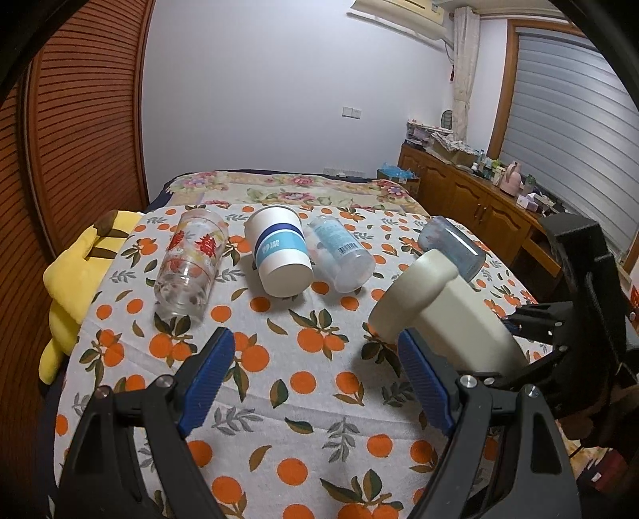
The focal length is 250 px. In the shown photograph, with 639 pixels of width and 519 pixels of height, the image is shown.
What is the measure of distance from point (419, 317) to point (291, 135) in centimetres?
216.9

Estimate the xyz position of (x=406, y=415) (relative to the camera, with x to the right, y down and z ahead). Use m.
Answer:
(0.074, 0.126, 0.168)

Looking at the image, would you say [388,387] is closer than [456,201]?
Yes

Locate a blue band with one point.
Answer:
[287, 241]

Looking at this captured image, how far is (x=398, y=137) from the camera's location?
214.3cm

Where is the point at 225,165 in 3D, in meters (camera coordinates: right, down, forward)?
(-0.831, -0.898, 1.976)

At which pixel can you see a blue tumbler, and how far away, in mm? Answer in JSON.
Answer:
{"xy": [453, 246], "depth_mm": 314}

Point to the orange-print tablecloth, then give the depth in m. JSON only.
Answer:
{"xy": [304, 359], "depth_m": 0.202}

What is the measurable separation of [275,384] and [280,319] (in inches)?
2.74

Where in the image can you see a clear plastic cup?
(340, 254)

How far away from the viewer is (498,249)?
124.4cm

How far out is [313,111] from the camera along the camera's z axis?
6.070ft

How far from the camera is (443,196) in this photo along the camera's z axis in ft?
5.561

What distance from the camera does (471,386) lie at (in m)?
0.067

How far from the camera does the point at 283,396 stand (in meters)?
0.171

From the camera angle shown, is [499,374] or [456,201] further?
[456,201]

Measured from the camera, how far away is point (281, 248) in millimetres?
235

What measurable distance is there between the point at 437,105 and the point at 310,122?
1.387 metres

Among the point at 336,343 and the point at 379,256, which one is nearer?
the point at 336,343

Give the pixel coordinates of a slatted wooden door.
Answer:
[80, 132]

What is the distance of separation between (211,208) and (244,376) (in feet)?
1.004

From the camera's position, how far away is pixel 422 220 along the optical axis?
493mm

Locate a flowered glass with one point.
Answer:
[190, 266]
